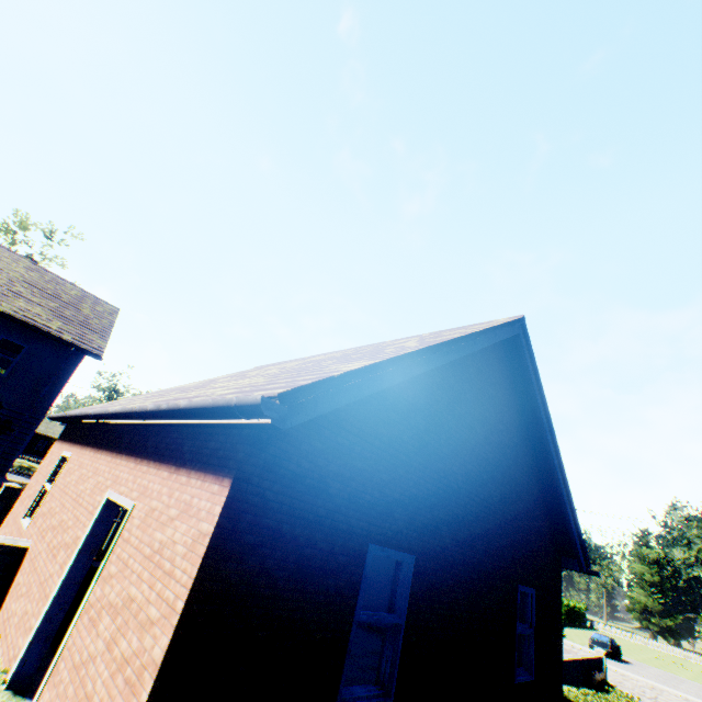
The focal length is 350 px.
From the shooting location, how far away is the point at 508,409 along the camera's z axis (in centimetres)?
817

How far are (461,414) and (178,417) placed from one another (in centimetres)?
474

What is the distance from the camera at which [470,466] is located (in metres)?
6.45

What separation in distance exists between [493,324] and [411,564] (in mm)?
4864

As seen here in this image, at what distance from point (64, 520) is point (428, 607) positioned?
6.00 meters

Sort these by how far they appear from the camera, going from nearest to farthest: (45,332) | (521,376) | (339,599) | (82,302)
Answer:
(339,599)
(521,376)
(45,332)
(82,302)

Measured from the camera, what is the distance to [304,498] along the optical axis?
371 cm

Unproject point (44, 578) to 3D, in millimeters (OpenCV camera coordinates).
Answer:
(-4439, 3295, 5082)

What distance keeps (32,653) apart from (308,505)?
4057 millimetres

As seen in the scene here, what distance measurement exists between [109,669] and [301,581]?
1.68m

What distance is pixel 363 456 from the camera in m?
4.45

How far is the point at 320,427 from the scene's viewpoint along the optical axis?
4.00 metres

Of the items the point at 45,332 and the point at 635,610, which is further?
the point at 635,610

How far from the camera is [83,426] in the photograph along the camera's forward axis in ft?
28.2

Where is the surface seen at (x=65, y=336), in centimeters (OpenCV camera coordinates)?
(-1392, -72, 1709)

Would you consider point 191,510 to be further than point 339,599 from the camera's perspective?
No

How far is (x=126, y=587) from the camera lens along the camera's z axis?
345 cm

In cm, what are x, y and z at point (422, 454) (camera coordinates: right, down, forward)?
(111, 160, 540)

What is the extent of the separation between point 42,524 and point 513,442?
977cm

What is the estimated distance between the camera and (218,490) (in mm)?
3238

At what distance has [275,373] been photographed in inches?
250

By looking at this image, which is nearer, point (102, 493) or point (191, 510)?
point (191, 510)

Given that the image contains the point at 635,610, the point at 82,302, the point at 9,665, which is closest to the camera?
the point at 9,665
